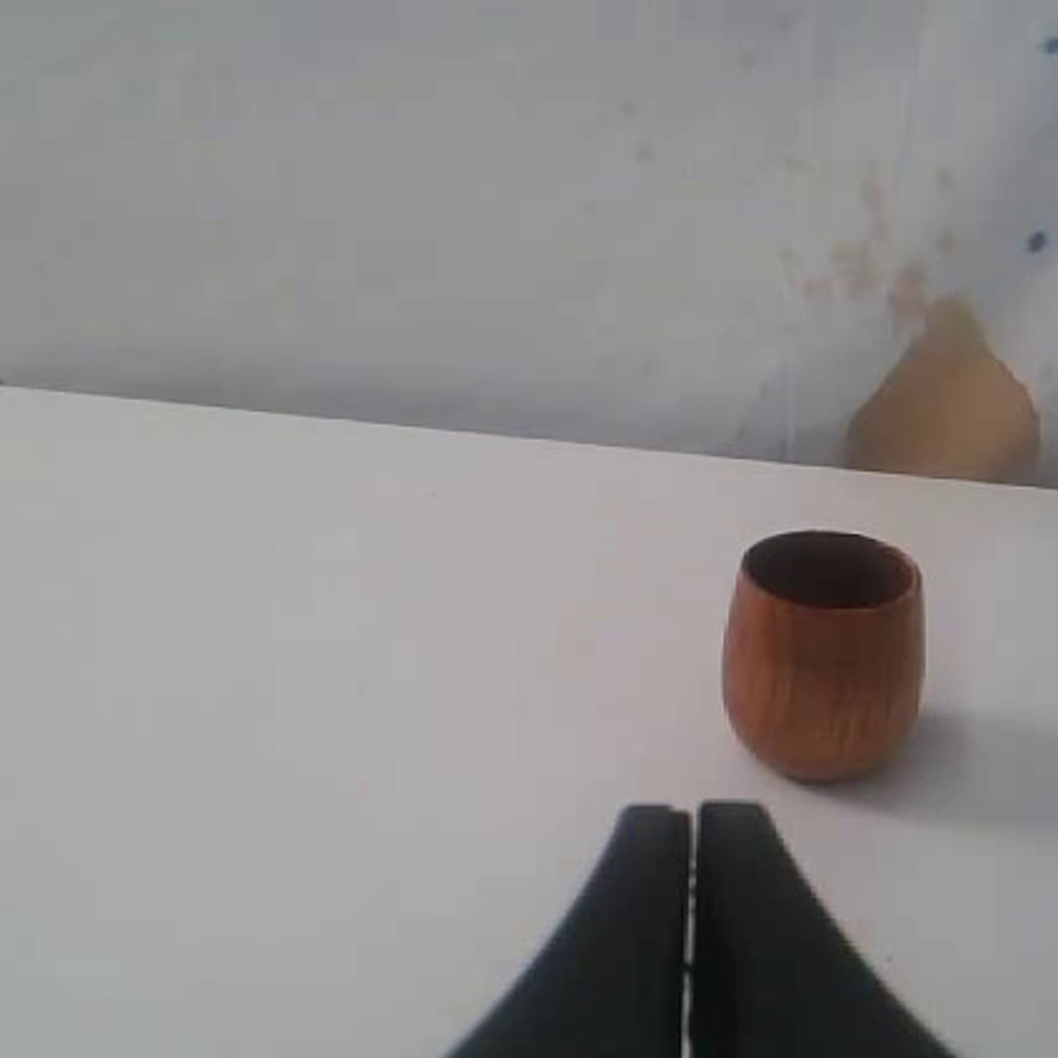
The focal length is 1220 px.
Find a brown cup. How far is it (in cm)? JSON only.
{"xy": [822, 667], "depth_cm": 42.5}
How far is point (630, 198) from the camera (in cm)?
72.0
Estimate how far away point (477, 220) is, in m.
0.741
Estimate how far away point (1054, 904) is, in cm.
40.8
